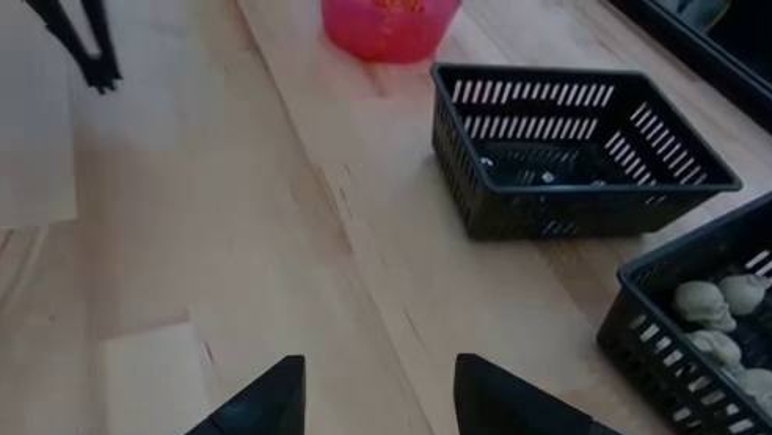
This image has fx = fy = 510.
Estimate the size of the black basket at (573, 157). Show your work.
Actual size ≈ 15.9 cm
Edges: (435, 151), (711, 151)
Apparent size = 711 - 435 = 276 px
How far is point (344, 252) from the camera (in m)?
0.284
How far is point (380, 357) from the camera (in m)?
0.247
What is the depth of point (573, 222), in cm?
29.4
